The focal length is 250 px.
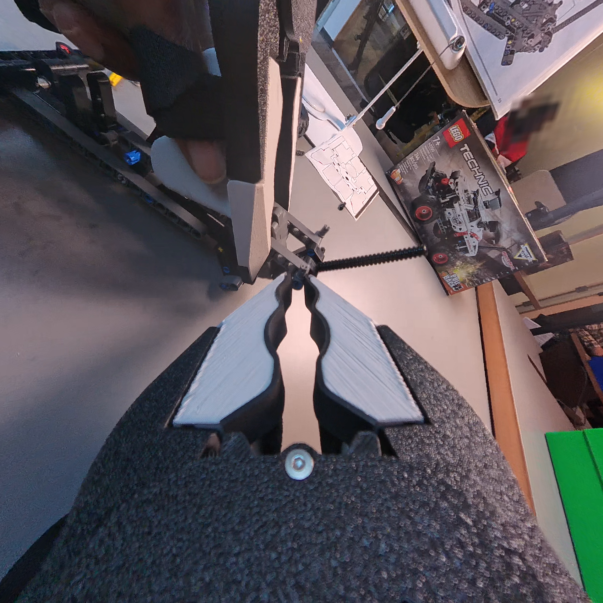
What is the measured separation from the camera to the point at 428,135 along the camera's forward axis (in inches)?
70.94

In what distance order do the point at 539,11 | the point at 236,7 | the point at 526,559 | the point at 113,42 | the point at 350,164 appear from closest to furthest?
the point at 526,559
the point at 236,7
the point at 113,42
the point at 539,11
the point at 350,164

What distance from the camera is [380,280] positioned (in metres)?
0.327

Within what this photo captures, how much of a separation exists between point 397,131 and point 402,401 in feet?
7.828

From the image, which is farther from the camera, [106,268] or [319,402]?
[106,268]

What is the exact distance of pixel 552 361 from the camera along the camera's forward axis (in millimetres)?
668

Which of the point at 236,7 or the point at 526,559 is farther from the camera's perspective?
the point at 236,7

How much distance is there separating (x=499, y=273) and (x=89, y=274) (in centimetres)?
51.7

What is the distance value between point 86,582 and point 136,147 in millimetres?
171

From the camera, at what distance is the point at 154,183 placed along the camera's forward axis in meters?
0.151

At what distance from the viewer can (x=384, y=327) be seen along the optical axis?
9.6 cm

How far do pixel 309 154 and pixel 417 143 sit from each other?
2.001m

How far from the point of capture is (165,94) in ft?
0.291

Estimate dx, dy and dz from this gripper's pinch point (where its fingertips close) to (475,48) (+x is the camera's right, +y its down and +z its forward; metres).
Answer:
(0.171, -0.235, 0.096)

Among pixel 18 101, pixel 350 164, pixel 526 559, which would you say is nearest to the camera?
pixel 526 559

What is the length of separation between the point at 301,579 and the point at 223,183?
130mm

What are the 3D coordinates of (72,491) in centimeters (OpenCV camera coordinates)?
(-9.2, 7.6, 10.1)

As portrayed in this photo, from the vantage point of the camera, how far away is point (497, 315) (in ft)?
1.717

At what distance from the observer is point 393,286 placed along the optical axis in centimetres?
34.5

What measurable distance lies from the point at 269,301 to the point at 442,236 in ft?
1.457

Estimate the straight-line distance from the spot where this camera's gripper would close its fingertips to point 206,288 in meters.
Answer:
0.066

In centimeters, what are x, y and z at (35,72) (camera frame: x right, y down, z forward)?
(-13.5, -11.6, 12.8)

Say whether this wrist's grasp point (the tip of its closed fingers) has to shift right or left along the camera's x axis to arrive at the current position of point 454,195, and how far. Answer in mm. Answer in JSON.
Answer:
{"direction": "right", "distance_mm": 255}

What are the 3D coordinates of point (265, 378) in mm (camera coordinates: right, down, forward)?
(-10, 23, 75)

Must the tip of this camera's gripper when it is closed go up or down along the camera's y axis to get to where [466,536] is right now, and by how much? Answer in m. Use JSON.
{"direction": "down", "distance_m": 0.054}

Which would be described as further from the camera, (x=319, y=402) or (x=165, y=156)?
(x=165, y=156)

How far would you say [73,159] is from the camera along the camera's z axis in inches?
5.67
